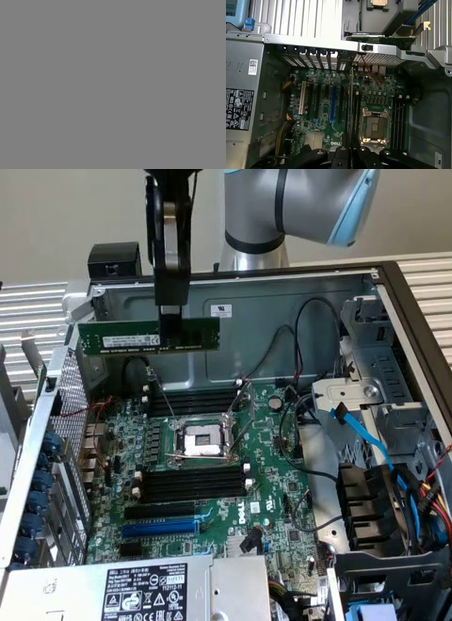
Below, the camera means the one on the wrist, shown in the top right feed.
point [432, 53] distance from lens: 24.2 centimetres.
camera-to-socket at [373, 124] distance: 37.1 centimetres.
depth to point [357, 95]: 37.1 centimetres.
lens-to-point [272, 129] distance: 29.8 centimetres.
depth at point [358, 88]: 38.1 centimetres.
